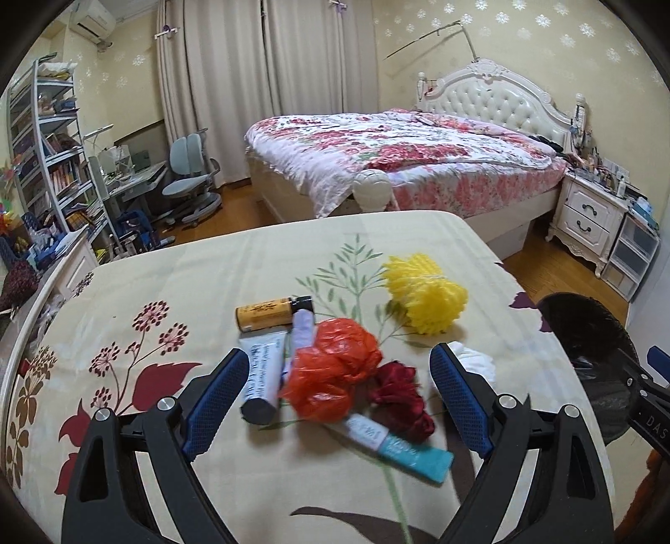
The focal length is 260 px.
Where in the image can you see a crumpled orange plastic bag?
(335, 372)

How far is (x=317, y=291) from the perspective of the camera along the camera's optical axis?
0.265m

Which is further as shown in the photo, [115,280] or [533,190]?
[533,190]

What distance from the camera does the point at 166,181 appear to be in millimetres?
2077

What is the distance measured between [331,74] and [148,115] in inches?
81.20

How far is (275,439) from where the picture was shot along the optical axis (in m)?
0.150

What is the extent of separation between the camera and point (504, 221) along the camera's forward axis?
39.03 inches

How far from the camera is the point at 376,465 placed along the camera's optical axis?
13.3 cm

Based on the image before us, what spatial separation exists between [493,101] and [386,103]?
5.099 feet

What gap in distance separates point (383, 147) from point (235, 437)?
0.788m

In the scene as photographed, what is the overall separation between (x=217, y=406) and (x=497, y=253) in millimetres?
1453

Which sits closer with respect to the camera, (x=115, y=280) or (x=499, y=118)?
(x=115, y=280)

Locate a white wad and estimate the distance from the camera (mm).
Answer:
[473, 364], 148 mm

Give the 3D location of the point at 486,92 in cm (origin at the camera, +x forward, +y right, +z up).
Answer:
(155.0, 136.2, 171.4)

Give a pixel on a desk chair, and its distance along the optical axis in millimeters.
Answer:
[188, 180], 1929 millimeters

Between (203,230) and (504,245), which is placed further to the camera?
(203,230)

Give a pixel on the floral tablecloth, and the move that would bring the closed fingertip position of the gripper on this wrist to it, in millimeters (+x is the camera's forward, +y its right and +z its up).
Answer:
(167, 293), offset (154, -221, 19)

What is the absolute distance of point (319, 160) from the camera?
0.678 meters

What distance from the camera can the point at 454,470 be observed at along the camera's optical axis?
121mm

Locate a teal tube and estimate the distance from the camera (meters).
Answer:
[398, 443], 0.136 meters

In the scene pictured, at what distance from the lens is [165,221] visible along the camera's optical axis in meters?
2.087

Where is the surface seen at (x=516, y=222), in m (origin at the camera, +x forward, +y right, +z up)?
(1.073, 0.938, 0.304)

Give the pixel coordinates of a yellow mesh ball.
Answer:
[427,297]
